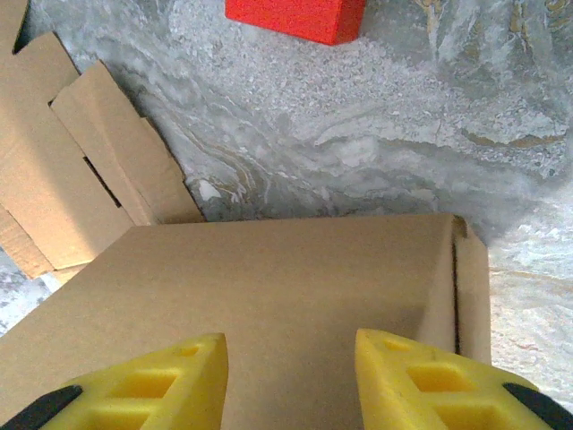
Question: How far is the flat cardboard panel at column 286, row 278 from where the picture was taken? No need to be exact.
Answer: About 160 millimetres.

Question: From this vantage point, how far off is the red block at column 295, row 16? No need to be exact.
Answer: It's roughly 152 millimetres from the lens.

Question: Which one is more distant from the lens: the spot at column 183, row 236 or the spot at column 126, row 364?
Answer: The spot at column 183, row 236 is further.

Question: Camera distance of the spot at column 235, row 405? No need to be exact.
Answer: Depth: 112 millimetres.

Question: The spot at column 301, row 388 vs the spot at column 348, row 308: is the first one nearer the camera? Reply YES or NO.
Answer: YES.

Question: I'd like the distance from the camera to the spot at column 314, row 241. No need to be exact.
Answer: It's 179 millimetres away.

